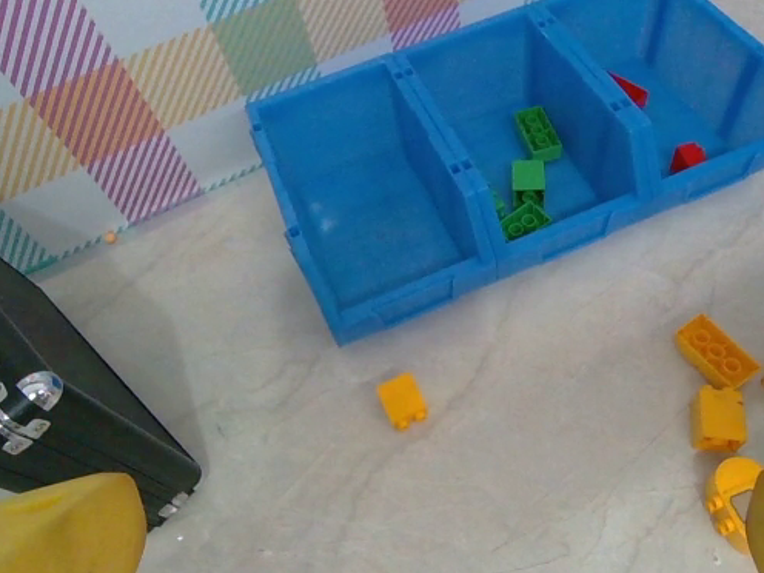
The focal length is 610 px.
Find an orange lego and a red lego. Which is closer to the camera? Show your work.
Orange lego: at (704, 344), depth: about 49.4 cm
Red lego: at (687, 154), depth: about 59.2 cm
Comparison: 49.4 < 59.2
Closer: orange lego
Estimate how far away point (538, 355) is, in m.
0.53
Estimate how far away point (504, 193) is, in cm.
62.3
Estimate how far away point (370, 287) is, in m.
0.58
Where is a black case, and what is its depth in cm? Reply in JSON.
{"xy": [43, 413], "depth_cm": 32.2}
